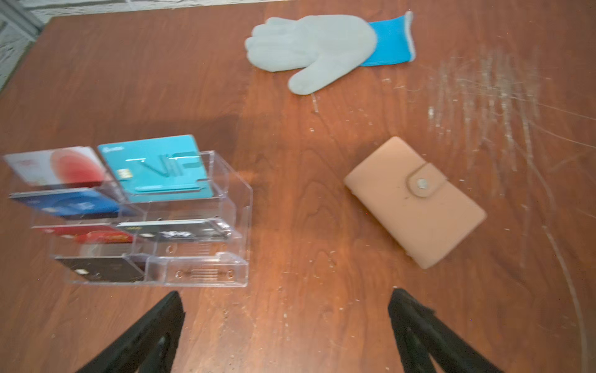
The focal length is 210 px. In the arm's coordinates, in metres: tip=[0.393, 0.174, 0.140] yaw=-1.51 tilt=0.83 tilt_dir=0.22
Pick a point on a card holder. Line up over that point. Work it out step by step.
Card holder: at (416, 200)
Where the gripper would land: (306, 278)
Offset right in the image ≈ 0.110 m
Offset up in the image ≈ 0.066 m
Image right, in the arm's axes = (cos(yaw), sin(yaw)) = (cos(-1.51), sin(-1.51)) = (0.061, -0.998)
Image up, in the arm's axes = (-sin(yaw), cos(yaw)) = (0.998, 0.061)
Move = offset right · image right + offset up · image up = 0.110 · (0.061, -0.998) + 0.066 · (0.998, 0.061) = (0.073, -0.106) m
Target = tip + move = (0.393, 0.174) + (0.073, -0.106) = (0.466, 0.068) m
Length of the move = √(0.073² + (-0.106)²) = 0.129 m
Lined up to begin with (within 0.02 m)? 0.129 ≥ 0.02, so no
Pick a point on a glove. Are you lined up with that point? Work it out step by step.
Glove: at (309, 44)
Where the gripper would land: (306, 278)
Offset right in the image ≈ 0.019 m
Offset up in the image ≈ 0.281 m
Image right, in the arm's axes = (cos(yaw), sin(yaw)) = (cos(-1.51), sin(-1.51)) = (0.061, -0.998)
Image up, in the arm's axes = (-sin(yaw), cos(yaw)) = (0.998, 0.061)
Move = offset right · image right + offset up · image up = 0.019 · (0.061, -0.998) + 0.281 · (0.998, 0.061) = (0.282, -0.002) m
Target = tip + move = (0.393, 0.174) + (0.282, -0.002) = (0.675, 0.172) m
Length of the move = √(0.282² + (-0.002)²) = 0.282 m
Lined up (within 0.02 m)? 0.282 ≥ 0.02, so no
